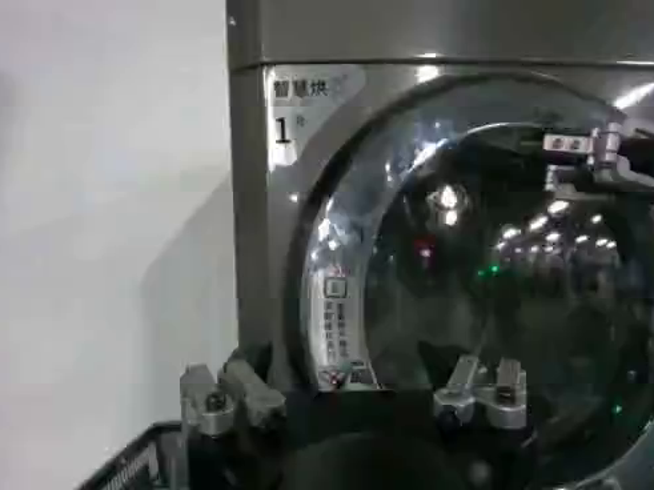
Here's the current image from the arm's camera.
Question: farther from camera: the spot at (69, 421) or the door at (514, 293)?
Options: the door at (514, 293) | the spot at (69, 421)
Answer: the spot at (69, 421)

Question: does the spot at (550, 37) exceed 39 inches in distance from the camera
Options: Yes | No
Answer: No

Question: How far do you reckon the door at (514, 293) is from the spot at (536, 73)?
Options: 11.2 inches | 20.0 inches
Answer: 11.2 inches

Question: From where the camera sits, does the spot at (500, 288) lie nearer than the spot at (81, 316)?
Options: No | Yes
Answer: Yes

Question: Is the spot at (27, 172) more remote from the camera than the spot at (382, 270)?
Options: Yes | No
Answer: Yes

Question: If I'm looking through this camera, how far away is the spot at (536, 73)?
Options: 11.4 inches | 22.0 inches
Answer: 22.0 inches

